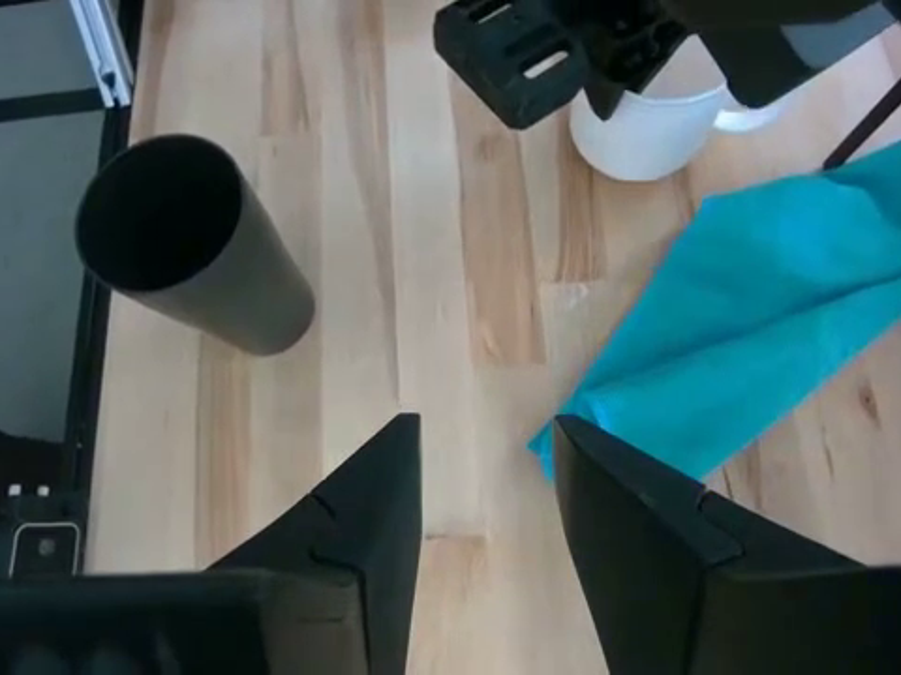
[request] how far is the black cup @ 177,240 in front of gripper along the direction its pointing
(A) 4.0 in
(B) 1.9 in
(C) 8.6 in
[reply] (C) 8.6 in
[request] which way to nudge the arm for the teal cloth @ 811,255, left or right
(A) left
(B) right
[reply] (B) right
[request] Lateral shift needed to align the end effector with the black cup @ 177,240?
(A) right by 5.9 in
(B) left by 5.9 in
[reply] (B) left by 5.9 in
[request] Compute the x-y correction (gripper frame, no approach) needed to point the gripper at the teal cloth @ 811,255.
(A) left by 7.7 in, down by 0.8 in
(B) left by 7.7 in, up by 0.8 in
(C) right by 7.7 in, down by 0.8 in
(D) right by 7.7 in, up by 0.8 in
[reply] (C) right by 7.7 in, down by 0.8 in
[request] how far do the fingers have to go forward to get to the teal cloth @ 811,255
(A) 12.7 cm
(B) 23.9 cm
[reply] (B) 23.9 cm
